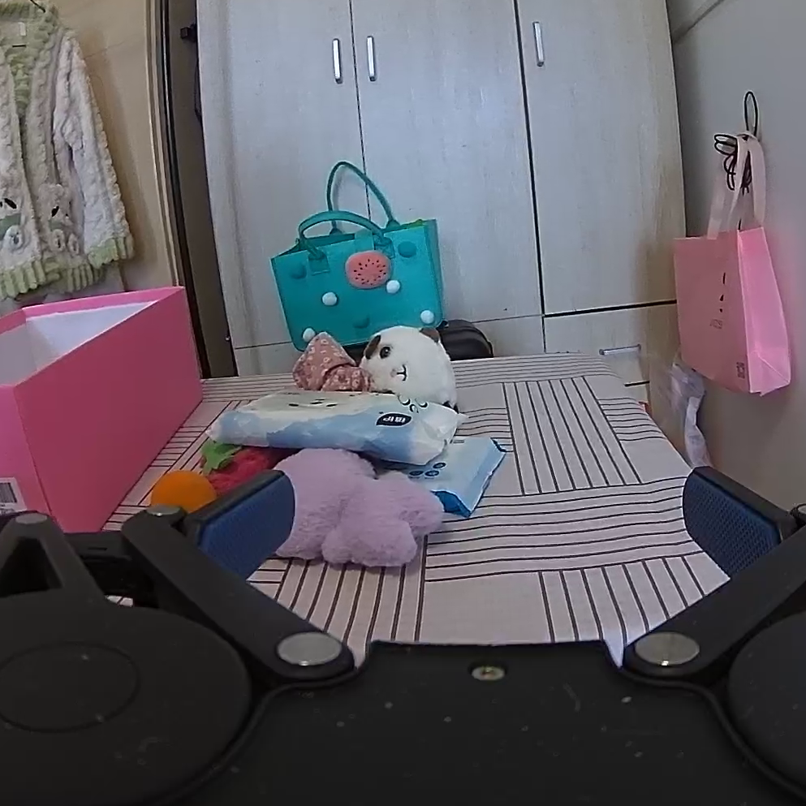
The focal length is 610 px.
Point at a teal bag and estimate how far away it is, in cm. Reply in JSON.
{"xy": [351, 286], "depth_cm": 110.2}
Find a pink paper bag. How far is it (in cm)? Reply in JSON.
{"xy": [730, 301], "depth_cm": 94.2}
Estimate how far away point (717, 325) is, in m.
1.012
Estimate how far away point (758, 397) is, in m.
1.015
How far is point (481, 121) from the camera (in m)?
1.222
